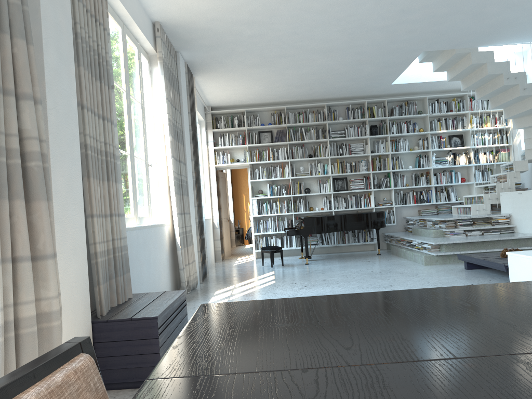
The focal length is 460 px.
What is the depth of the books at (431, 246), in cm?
713.0
